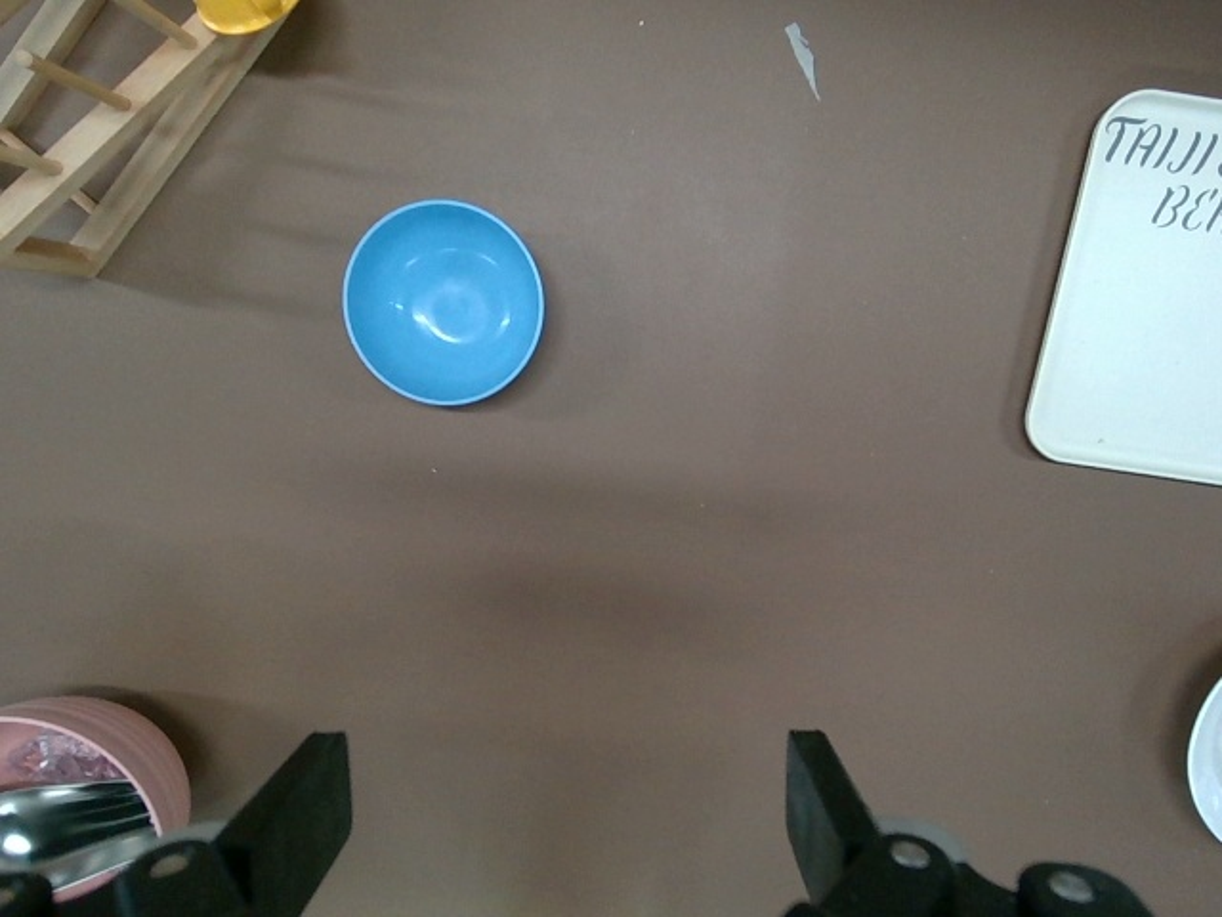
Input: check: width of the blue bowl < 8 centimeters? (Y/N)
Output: N
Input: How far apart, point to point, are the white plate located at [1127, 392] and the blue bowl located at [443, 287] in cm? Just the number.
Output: 51
